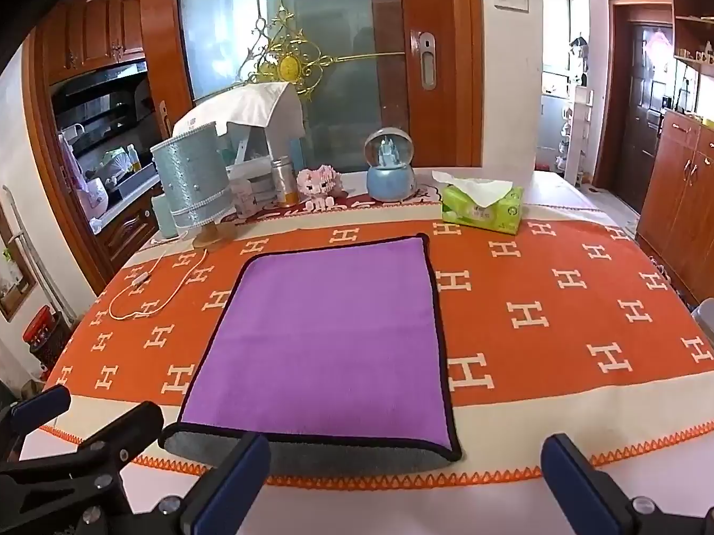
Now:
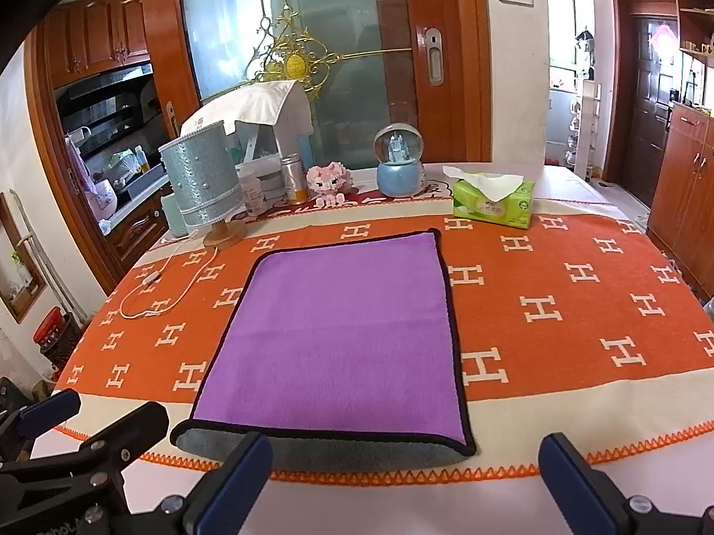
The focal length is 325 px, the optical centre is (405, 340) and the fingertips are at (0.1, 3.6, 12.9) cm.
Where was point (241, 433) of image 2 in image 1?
[229, 437]
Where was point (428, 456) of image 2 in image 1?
[414, 462]
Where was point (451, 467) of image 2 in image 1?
[438, 471]
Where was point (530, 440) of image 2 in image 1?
[516, 445]
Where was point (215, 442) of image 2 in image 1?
[204, 446]
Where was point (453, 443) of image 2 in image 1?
[439, 449]
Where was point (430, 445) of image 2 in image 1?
[416, 450]
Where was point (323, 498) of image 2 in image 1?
[316, 502]
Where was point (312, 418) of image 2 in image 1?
[301, 423]
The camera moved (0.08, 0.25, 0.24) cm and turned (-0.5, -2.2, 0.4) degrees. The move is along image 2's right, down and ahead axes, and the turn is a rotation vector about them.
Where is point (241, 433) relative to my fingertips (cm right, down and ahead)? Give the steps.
Same point in image 1: (229, 437)
Lens distortion: too large to triangulate
Estimated depth ≈ 25.5 cm
Right of the camera ≈ -14.7 cm
Down from the camera ≈ 8.3 cm
Offset = (right, down, depth) - fingertips = (-14.7, 8.3, 25.5) - (0.1, 3.6, 12.9) = (-14.8, 4.7, 12.6) cm
Between the fingers? no
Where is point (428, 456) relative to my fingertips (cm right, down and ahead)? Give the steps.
Same point in image 1: (414, 462)
Lens distortion: small
With the camera's turn undone = (414, 462) rotated by (0.5, 2.2, -0.4) degrees = (427, 459)
Parallax in y = 459 - 456 = 3 px, too small to triangulate
Estimated depth ≈ 24.6 cm
Right of the camera ≈ 1.8 cm
Down from the camera ≈ 9.2 cm
Offset = (right, down, depth) - fingertips = (1.8, 9.2, 24.6) - (0.1, 3.6, 12.9) = (1.7, 5.6, 11.7) cm
Between the fingers? no
